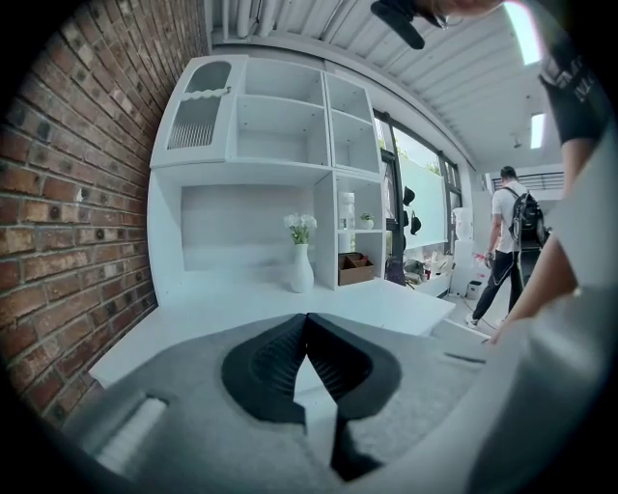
Q: between pixel <441, 223> and pixel <178, 211> which is further from camera
A: Pixel <441, 223>.
Q: Please estimate how far pixel <341, 296> lies from pixel <387, 227>. [cm]
A: 129.3 centimeters.
Q: Determine the distance from pixel <178, 211> to pixel <441, 223>. [cm]
A: 334.2 centimeters.
Q: what depth is pixel <341, 296> at
[cm]
A: 53.9 centimeters.
Q: Measure how far pixel <329, 310> and pixel <184, 269> are from each other. [cm]
A: 74.5 centimeters.
